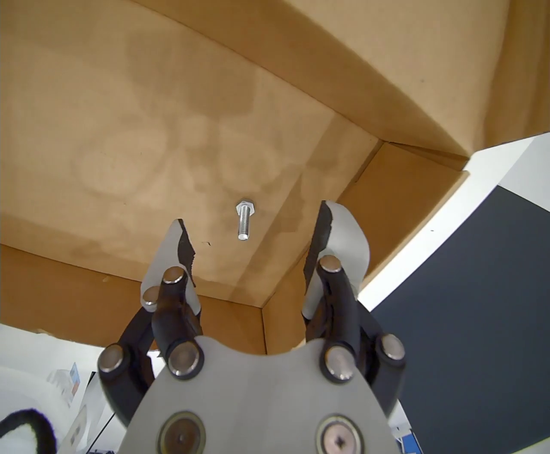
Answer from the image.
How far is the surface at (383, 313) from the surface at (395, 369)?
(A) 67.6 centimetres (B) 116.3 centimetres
A
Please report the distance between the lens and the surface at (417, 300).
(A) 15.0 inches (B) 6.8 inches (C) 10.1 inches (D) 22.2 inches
D
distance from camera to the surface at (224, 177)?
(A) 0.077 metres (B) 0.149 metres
B
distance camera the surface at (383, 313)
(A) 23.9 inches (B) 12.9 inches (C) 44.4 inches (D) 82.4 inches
A
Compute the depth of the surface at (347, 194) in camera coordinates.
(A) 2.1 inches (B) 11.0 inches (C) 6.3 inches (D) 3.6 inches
C
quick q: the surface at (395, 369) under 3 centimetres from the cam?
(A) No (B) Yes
A
